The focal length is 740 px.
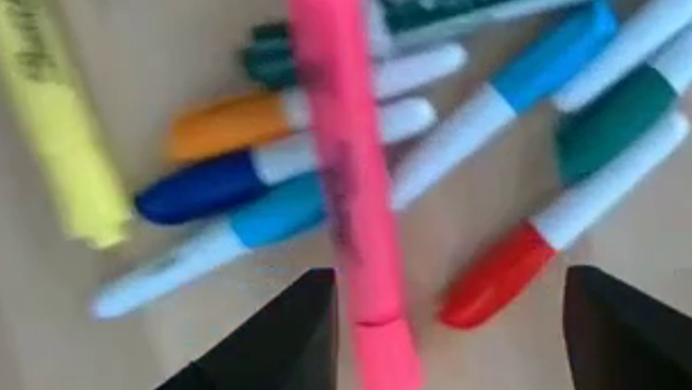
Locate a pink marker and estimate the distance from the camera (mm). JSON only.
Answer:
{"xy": [352, 187], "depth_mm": 189}

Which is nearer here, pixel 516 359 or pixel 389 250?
pixel 389 250

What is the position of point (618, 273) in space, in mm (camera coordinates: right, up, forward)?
(80, -23, 212)

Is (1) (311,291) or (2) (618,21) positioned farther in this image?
(2) (618,21)

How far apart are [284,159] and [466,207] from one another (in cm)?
5.4

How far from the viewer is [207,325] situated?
227mm

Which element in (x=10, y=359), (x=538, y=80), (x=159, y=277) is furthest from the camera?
(x=10, y=359)

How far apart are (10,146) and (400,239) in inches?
4.65

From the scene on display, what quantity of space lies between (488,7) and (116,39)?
10.6cm

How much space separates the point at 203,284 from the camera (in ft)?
0.738

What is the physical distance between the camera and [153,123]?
0.218m

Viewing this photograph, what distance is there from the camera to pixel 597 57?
192 millimetres

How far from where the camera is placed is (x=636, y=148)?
19.5 centimetres

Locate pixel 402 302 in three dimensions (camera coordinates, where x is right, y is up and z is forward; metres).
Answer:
(0.016, -0.030, 0.204)

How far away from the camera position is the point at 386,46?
0.193 metres

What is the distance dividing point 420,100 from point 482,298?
0.190 ft

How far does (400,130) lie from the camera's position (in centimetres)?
20.3

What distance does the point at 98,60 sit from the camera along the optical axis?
216 millimetres
